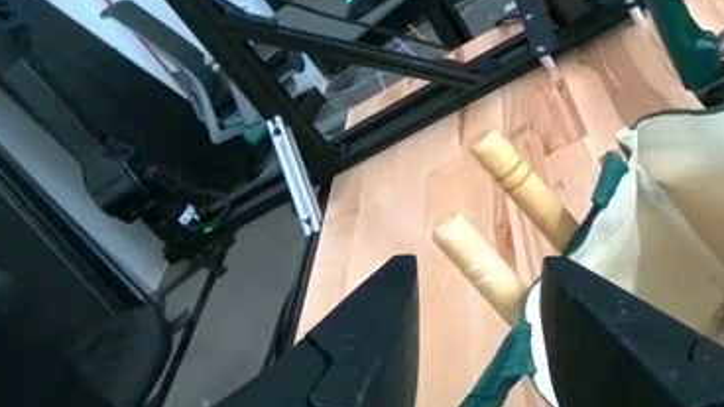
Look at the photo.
How far off is pixel column 604, row 323 from whoever took this picture?
(a) 7.6 centimeters
(b) 1.7 centimeters
(c) 16.1 centimeters
(d) 3.6 centimeters
Answer: (a) 7.6 centimeters
How much distance separates the camera from pixel column 120, row 146?
(a) 88.2 centimeters
(b) 41.2 centimeters
Answer: (a) 88.2 centimeters
Estimate, in the real 3D scene, the distance from pixel column 423, row 87 to pixel column 120, row 146.
(a) 22.7 centimeters
(b) 41.2 centimeters
(c) 74.6 centimeters
Answer: (b) 41.2 centimeters
Pixel column 593, row 101 is how far from the camera?
(a) 109.2 centimeters
(b) 59.9 centimeters
(c) 199.1 centimeters
Answer: (b) 59.9 centimeters
So which is further, pixel column 423, row 87 or pixel column 221, row 124?
(a) pixel column 423, row 87
(b) pixel column 221, row 124
Answer: (b) pixel column 221, row 124
Between pixel column 648, row 362 and pixel column 211, row 231, what's the distance?
(a) 64.0 centimeters
(b) 90.2 centimeters
Answer: (b) 90.2 centimeters
What's the z-distance of pixel column 211, row 231 from the camera?
(a) 192.5 centimeters
(b) 93.5 centimeters
Answer: (b) 93.5 centimeters
